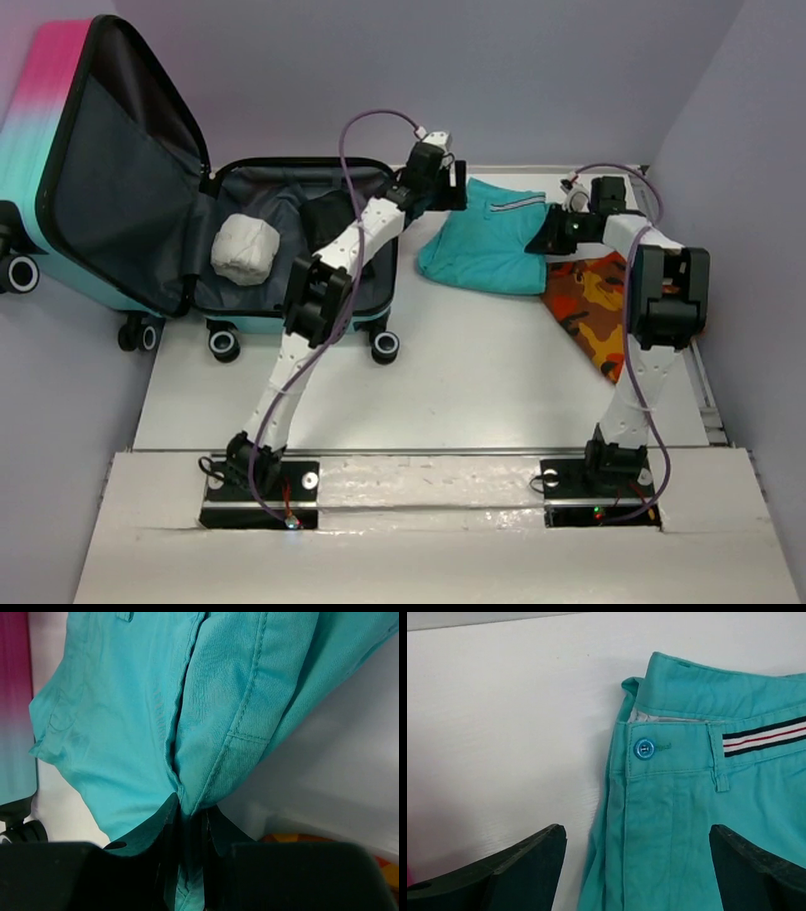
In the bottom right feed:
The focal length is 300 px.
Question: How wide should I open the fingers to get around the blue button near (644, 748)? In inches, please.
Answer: 0.6 in.

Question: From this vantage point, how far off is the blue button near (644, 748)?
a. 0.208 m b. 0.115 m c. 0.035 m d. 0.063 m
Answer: a

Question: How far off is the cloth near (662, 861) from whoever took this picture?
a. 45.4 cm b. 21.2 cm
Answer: b

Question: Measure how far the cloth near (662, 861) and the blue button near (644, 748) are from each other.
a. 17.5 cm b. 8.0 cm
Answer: b

